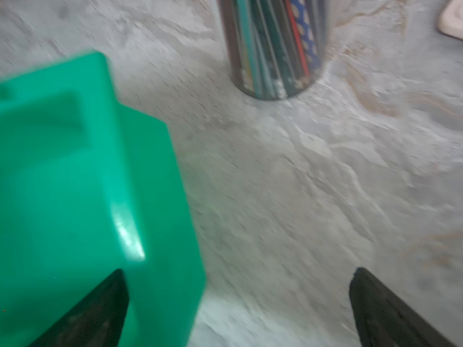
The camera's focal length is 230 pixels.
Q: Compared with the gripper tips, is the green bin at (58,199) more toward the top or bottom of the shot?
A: Top.
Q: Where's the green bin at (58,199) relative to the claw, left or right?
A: Left.
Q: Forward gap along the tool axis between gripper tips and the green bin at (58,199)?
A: 5.8 cm.
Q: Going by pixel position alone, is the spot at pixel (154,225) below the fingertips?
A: No.
